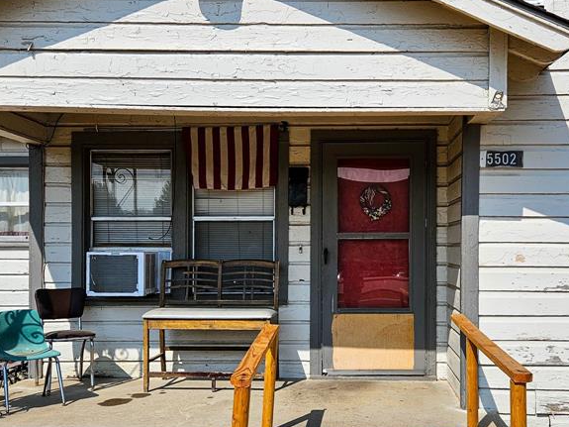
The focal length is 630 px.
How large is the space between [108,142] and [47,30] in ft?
6.32

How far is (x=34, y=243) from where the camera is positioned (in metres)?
6.26

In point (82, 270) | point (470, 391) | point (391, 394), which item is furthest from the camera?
point (82, 270)

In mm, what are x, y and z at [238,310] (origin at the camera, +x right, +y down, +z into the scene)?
(-394, 865, 5577)

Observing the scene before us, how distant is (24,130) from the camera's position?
232 inches

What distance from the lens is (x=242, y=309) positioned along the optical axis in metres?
5.71

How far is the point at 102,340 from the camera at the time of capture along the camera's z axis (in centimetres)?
618

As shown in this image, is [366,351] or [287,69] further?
[366,351]

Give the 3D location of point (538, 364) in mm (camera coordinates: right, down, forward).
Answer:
(1992, 1178, 4684)

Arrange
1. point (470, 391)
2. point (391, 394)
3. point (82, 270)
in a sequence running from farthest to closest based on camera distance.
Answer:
point (82, 270) → point (391, 394) → point (470, 391)

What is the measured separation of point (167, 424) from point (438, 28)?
3.36 meters

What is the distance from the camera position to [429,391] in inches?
204

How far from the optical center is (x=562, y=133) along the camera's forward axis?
4.76 metres

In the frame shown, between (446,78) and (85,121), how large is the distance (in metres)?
3.61

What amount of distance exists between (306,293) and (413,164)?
1.57 m

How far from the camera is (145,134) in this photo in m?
6.19

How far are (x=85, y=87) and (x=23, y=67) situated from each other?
0.43m

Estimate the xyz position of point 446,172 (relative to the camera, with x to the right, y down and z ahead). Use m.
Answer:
(1.51, -0.37, 5.72)

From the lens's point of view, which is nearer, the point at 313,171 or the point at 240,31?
the point at 240,31

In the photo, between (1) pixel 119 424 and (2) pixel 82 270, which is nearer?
(1) pixel 119 424

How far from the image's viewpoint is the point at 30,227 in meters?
6.33

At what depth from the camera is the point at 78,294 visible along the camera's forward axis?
605 cm

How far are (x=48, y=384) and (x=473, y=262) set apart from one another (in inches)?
147
